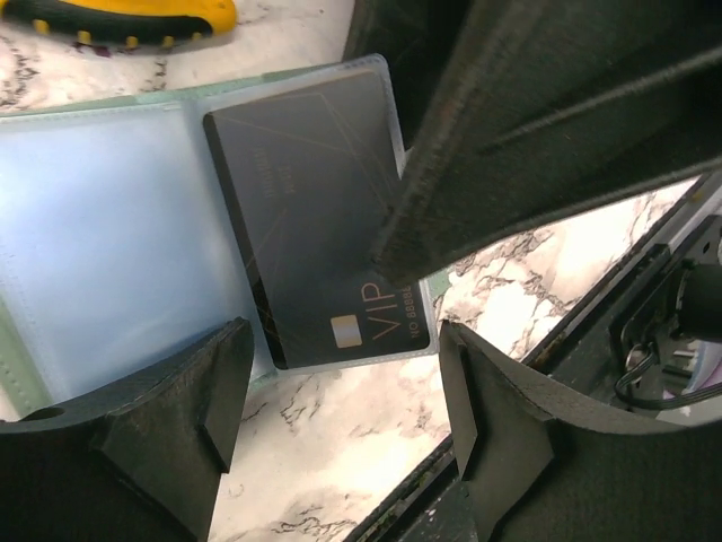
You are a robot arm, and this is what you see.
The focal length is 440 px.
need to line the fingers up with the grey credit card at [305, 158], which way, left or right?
left

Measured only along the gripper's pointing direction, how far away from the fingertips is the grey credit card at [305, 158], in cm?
2.4

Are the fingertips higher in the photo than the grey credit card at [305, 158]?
no

